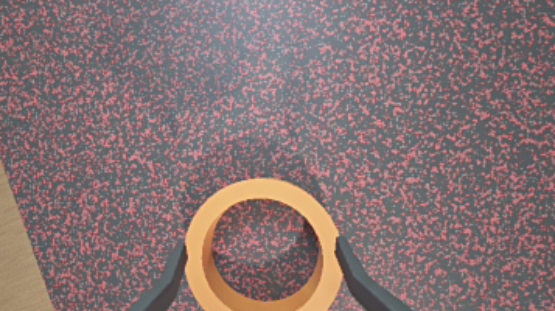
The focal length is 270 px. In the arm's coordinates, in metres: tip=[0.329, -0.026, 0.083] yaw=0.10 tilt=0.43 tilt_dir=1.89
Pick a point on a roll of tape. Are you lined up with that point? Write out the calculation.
Roll of tape: pixel (243, 307)
Going straight down, the gripper lands at: (267, 225)
Gap right in the picture ≈ -0.017 m
Gap up in the picture ≈ -0.052 m
Picture right, in the arm's axes = (cos(yaw), sin(yaw)) = (cos(0.10), sin(0.10)) = (0.995, 0.100)
Picture up, in the arm's axes = (-sin(yaw), cos(yaw)) = (-0.100, 0.995)
Move = gap right × picture right + gap up × picture up = -0.017 × (0.995, 0.100) + (-0.052) × (-0.100, 0.995) = (-0.012, -0.053) m
Goal = tip + move = (0.329, -0.026) + (-0.012, -0.053) = (0.317, -0.079) m
Distance to move = √((-0.012)² + (-0.053)²) = 0.054 m
Lined up (within 0.02 m)? 0.054 ≥ 0.02, so no
